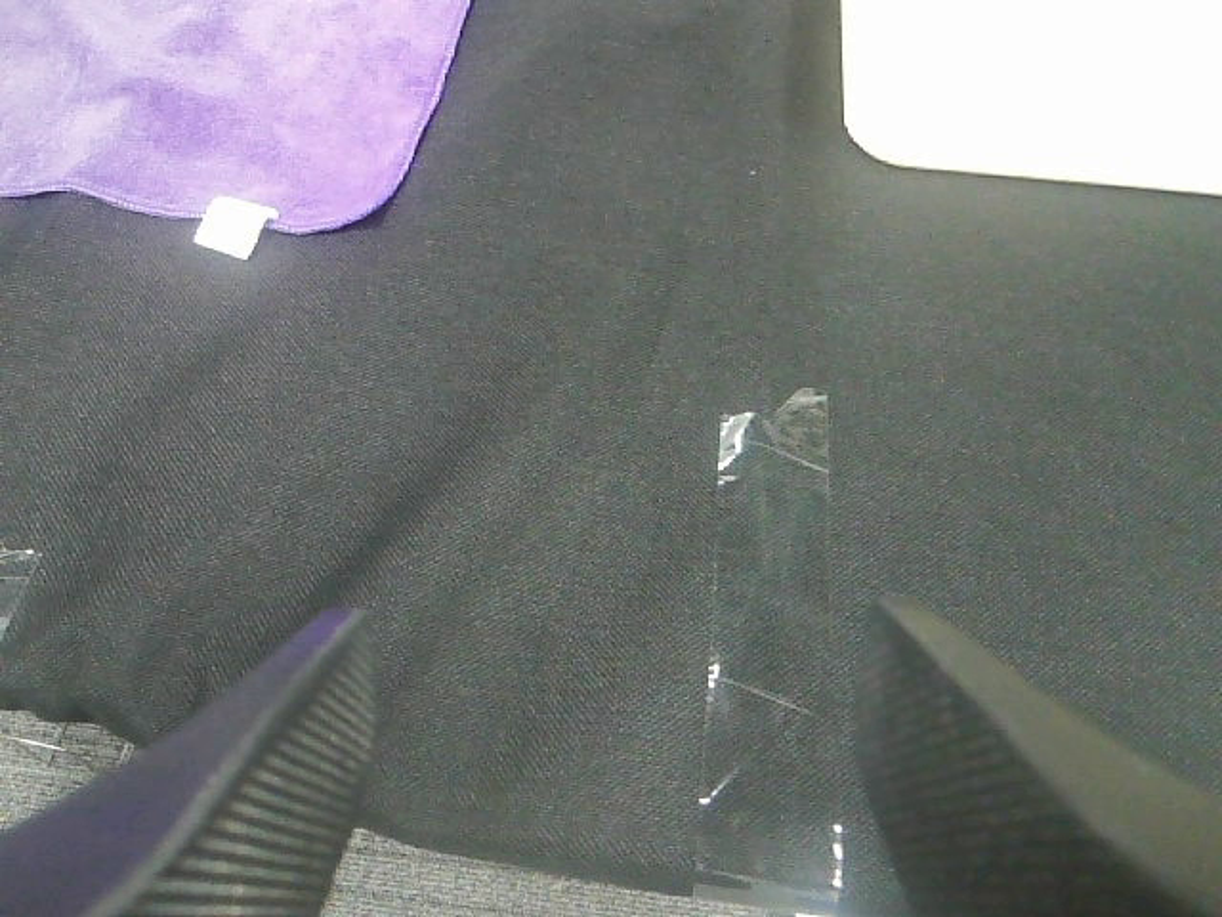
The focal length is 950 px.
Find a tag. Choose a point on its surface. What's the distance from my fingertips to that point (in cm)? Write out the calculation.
Where the fingertips would meet: pixel (612, 674), depth ≈ 12.0 cm
Tag: pixel (235, 228), depth ≈ 45.0 cm
Ahead = object depth - fingertip depth = 45.0 - 12.0 = 33.0 cm
Right of the fingertips ≈ -17.6 cm
Down from the fingertips ≈ -12.4 cm
Total distance = sqrt(ahead^2 + right^2 + down^2) = sqrt(33.0^2 + (-17.6)^2 + (-12.4)^2) = 39.4 cm
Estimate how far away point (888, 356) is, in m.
0.413
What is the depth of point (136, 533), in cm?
36.5
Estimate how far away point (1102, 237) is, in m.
0.450
